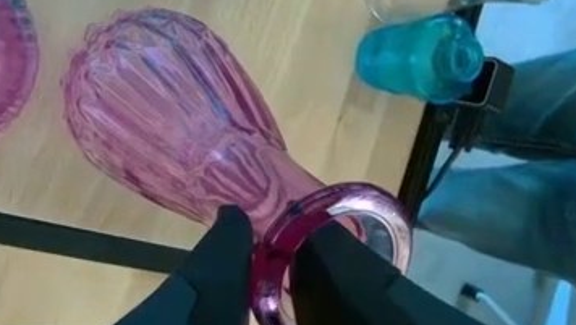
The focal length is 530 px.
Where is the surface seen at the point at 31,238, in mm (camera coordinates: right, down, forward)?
(-98, 29, 190)

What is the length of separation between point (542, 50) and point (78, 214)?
6.394 ft

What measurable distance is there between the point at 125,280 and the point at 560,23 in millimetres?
1922

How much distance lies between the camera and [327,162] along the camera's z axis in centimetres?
47.7

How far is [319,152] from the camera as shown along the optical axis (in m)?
0.470

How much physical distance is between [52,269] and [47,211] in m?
0.171

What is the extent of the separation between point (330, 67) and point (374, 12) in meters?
0.064

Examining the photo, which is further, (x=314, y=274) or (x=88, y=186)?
(x=88, y=186)

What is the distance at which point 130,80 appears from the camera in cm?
16.9

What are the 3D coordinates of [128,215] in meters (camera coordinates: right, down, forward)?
(-0.076, 0.025, 0.242)

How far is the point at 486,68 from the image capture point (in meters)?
0.486

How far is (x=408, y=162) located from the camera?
53.5 centimetres

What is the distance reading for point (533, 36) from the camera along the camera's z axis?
1.845 m

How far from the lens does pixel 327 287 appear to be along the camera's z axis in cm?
7.7

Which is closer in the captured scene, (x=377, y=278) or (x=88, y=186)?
(x=377, y=278)

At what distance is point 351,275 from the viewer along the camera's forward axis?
7.6 centimetres

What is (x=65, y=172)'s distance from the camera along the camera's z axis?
223 millimetres

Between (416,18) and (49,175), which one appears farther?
(416,18)

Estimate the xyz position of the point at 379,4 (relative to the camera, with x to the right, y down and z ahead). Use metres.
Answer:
(0.078, -0.139, 0.467)

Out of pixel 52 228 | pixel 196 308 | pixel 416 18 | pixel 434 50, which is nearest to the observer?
pixel 196 308

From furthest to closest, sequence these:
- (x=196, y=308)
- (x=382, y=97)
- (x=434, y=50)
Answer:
1. (x=382, y=97)
2. (x=434, y=50)
3. (x=196, y=308)

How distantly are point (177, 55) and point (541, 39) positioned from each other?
1.950 metres

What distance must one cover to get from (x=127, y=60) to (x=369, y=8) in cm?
33.6
